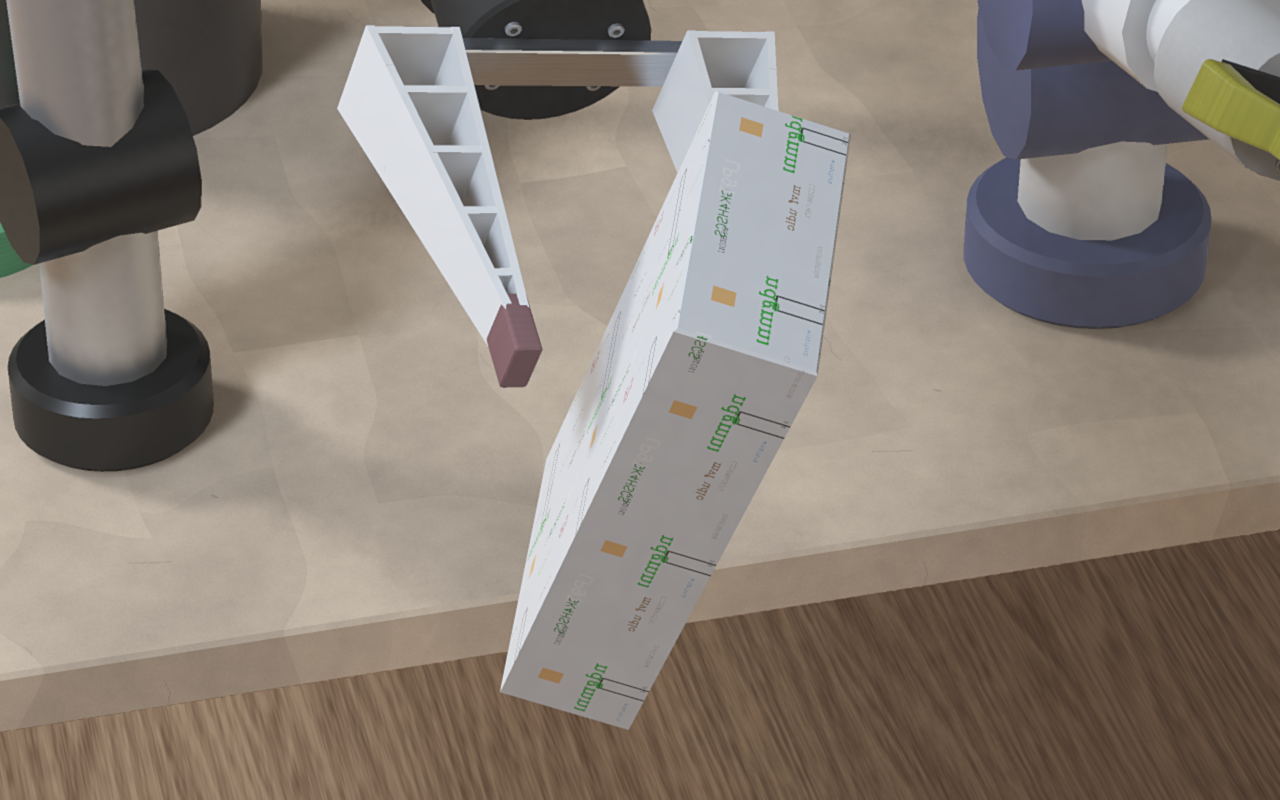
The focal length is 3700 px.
Which is the more faraway one, pixel 1126,109 or the box at 679,409? pixel 1126,109
How far is pixel 322,738 away from the box at 679,409? 4.7 feet
Give me the depth of pixel 501,122. 5.9 feet
